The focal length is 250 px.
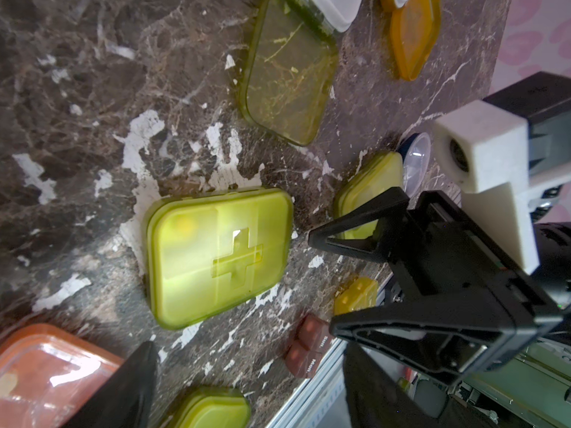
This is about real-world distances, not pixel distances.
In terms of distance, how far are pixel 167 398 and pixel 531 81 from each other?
26.5 centimetres

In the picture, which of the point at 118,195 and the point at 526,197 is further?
the point at 526,197

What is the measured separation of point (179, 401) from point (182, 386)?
0.043 feet

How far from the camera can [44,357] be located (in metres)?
0.090

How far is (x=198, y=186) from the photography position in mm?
139

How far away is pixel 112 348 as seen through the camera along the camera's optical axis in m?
0.128

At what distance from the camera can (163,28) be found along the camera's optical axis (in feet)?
0.345

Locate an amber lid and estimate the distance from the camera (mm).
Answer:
[414, 38], 249 mm

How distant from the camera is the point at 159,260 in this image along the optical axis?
11.4 centimetres

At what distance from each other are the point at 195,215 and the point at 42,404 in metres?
0.103

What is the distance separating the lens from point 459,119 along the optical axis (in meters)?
0.133

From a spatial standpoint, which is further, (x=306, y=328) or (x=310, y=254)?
(x=306, y=328)

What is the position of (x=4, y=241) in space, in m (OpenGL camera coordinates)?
(-0.111, -0.010, -0.083)

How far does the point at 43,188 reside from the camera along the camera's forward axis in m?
0.088

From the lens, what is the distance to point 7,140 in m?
0.077

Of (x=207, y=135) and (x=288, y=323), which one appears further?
(x=288, y=323)

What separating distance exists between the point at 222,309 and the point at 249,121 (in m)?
0.110

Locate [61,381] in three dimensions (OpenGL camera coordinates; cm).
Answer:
(-10.0, -7.0, -9.8)
